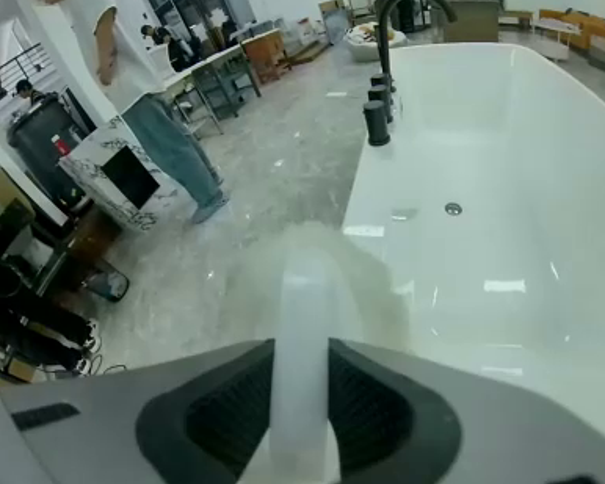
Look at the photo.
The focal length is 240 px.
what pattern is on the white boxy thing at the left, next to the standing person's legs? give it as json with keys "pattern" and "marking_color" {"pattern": "marble-like veins", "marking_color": "black"}
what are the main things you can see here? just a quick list bathtub, faucet, people, tables, trash bin, gripper
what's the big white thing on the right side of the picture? it's a white bathtub.
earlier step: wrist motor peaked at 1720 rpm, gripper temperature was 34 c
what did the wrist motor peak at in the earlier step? 1720 rpm
how far is the person seen at 108,44 from the black faucet seen at 384,46 in real life
No need to be exact. 1.1 meters
